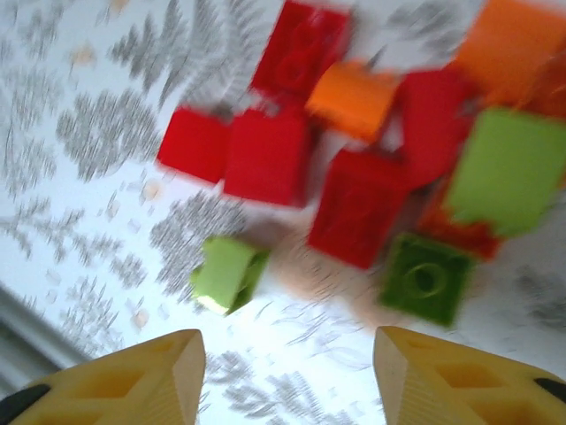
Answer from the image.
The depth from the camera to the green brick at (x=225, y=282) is 15.0cm.
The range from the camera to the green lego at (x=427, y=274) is 14.4cm.
